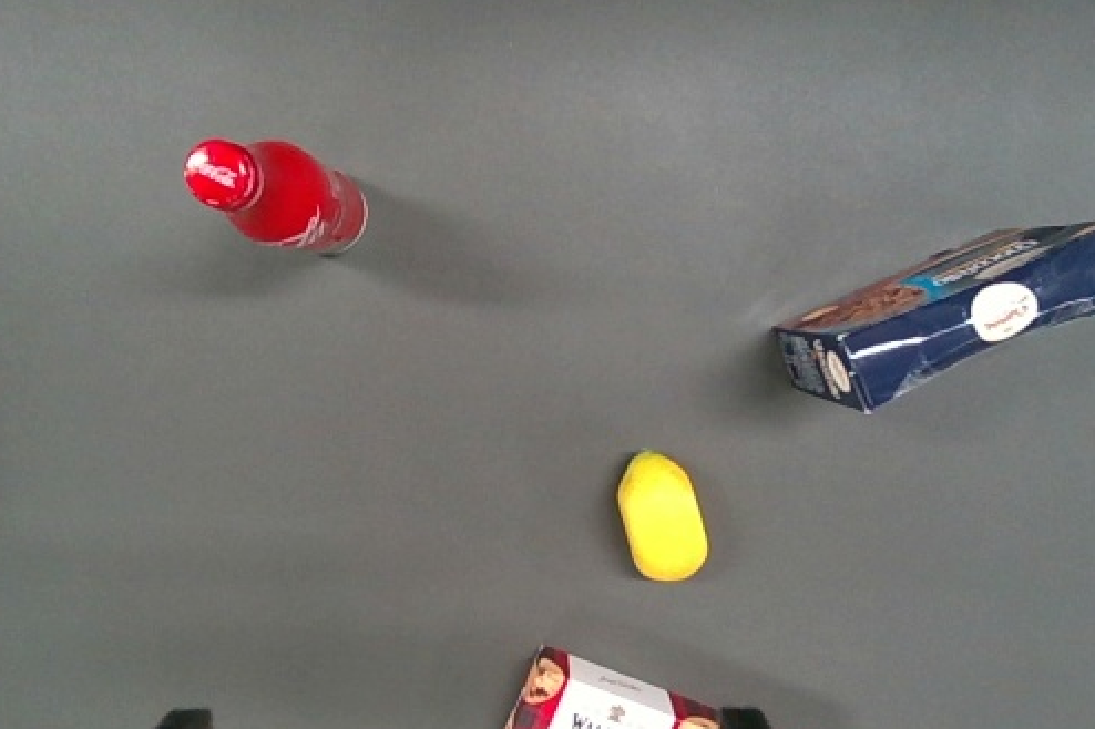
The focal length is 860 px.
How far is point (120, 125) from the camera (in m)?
0.523
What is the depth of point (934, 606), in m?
0.567
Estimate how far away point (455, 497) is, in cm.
55.7
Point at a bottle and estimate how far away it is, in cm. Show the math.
Location: (282, 198)
Endpoints: (250, 235), (300, 152)
Span in the image = √((300 - 250)² + (235 - 152)²) = 97 px
Actual span ≈ 4.7 cm
Depth = focal length · actual span / span in the image = 860 · 4.7 / 97 = 41.7 cm
